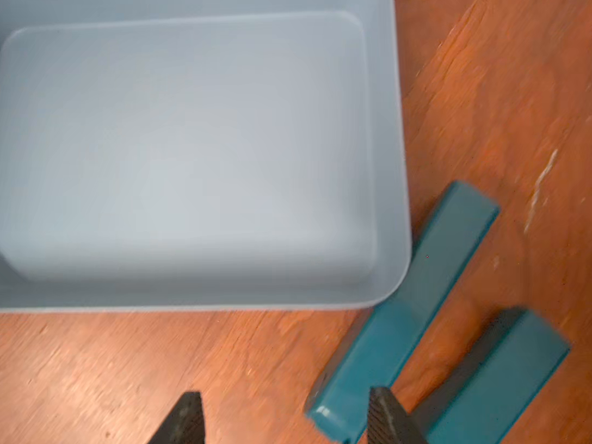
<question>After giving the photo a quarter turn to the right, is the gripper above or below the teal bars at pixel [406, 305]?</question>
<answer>above</answer>
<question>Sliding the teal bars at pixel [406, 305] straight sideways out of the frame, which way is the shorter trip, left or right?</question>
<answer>right</answer>
